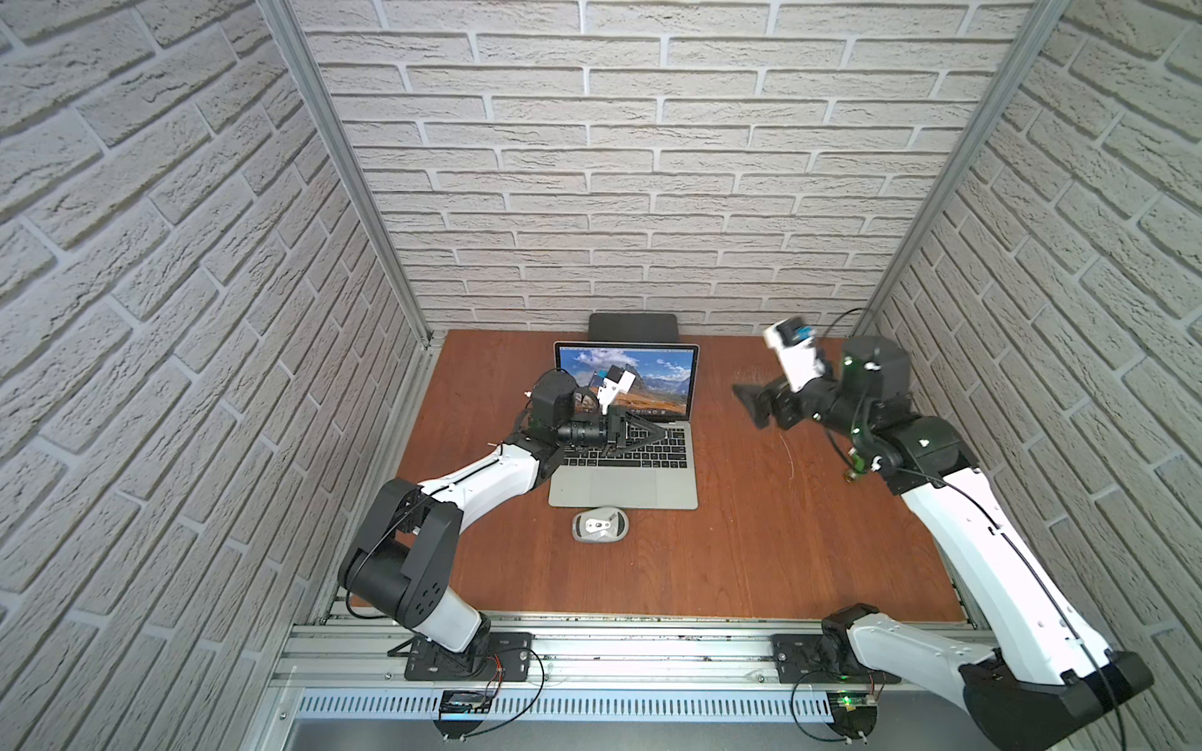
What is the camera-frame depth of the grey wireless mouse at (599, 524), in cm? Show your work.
Opposite edges: (570, 524), (628, 524)
True size ≈ 11.2 cm
Size in pixels = 628 − 570 = 58 px
Focal length ≈ 450 px
Distance = focal length × true size / size in pixels = 450 × 11.2 / 58 = 86.9 cm
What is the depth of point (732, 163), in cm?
90.9
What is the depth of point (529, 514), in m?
0.919
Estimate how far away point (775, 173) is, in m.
0.924
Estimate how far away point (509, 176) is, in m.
0.931
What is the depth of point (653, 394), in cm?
100.0
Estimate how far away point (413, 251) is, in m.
1.067
